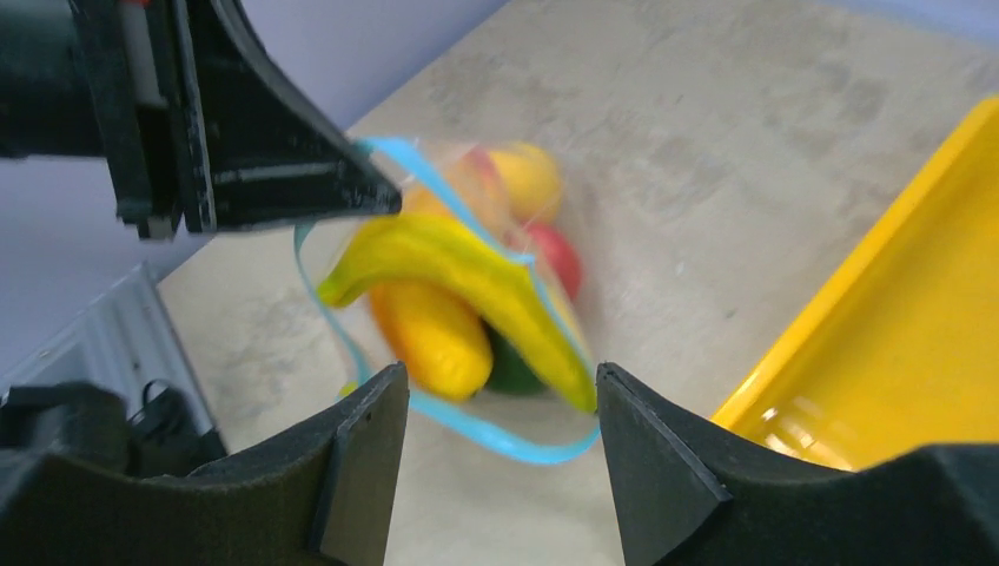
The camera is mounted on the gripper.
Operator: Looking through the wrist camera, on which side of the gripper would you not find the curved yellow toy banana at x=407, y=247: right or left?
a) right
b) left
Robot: a
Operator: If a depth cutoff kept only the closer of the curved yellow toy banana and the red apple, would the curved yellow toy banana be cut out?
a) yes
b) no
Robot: b
